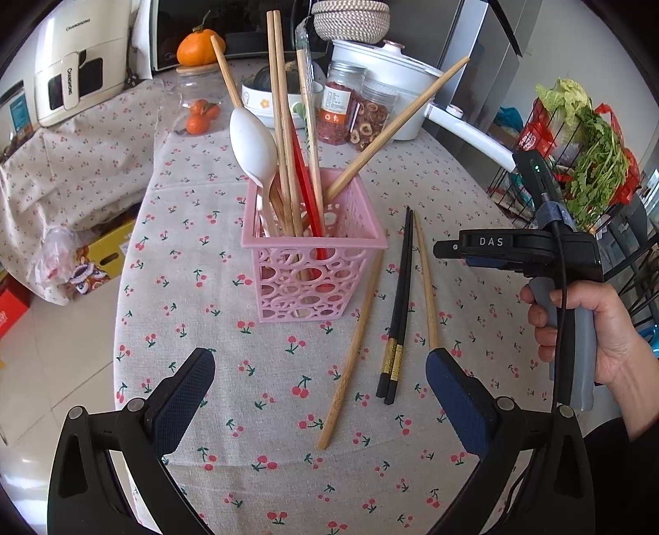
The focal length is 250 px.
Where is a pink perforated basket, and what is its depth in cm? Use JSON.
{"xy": [298, 287], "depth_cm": 16.2}
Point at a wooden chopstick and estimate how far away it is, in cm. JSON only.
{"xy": [351, 359], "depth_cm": 18.9}
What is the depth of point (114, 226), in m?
0.439
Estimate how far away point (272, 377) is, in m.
0.176
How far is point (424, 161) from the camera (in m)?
0.426
